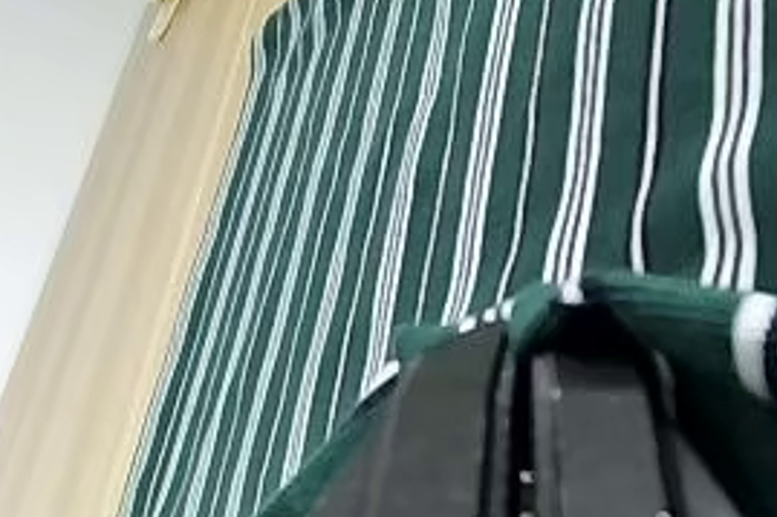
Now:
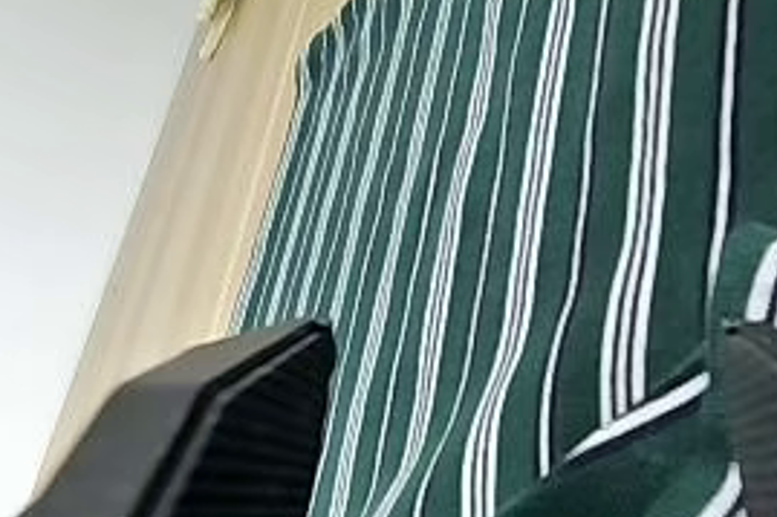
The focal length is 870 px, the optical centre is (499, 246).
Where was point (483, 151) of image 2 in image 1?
[435, 123]
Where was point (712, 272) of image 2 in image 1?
[636, 220]
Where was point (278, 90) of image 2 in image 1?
[232, 70]
